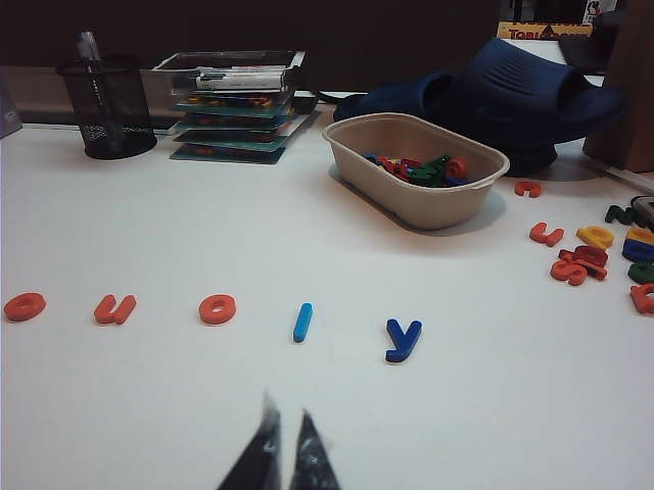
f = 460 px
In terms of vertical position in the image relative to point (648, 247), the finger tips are further down.
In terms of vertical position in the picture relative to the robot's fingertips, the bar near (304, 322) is further up.
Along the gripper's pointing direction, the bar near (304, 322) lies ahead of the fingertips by 17 centimeters.
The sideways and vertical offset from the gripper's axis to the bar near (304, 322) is 1 centimeter to the left and 12 centimeters down.
